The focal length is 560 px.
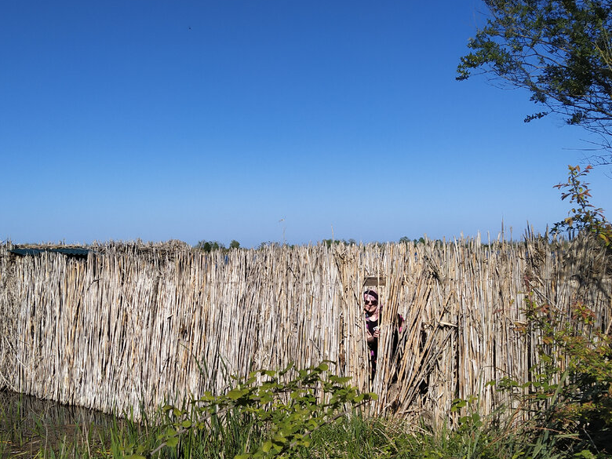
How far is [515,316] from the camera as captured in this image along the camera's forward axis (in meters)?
3.62

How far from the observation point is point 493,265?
3717mm

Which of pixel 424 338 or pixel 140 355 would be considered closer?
pixel 424 338

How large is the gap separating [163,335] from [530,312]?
347 centimetres

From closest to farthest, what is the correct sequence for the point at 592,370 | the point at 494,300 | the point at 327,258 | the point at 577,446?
1. the point at 592,370
2. the point at 577,446
3. the point at 494,300
4. the point at 327,258

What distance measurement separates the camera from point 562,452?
2964mm

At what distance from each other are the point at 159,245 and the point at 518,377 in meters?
5.17

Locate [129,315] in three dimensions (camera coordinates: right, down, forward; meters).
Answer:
(-1.80, 0.87, 5.51)

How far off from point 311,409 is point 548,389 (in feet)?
4.02

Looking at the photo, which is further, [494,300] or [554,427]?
[494,300]

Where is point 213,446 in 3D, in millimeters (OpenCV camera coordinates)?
(-578, 1356, 3397)

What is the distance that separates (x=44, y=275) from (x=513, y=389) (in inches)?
202

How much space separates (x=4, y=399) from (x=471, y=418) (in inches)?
221

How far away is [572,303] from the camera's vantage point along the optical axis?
338 centimetres

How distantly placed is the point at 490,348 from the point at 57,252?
4897mm

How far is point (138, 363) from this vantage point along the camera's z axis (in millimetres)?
5392

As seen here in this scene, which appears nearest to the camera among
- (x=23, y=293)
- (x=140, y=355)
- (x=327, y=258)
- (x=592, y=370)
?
(x=592, y=370)

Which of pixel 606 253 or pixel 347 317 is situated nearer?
pixel 606 253

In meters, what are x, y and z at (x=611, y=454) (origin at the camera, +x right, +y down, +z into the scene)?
(1.52, 1.13, 2.88)

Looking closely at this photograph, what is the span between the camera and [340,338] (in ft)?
13.9

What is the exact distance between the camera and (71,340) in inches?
234

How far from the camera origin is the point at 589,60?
7526mm

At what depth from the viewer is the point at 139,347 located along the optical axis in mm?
5397
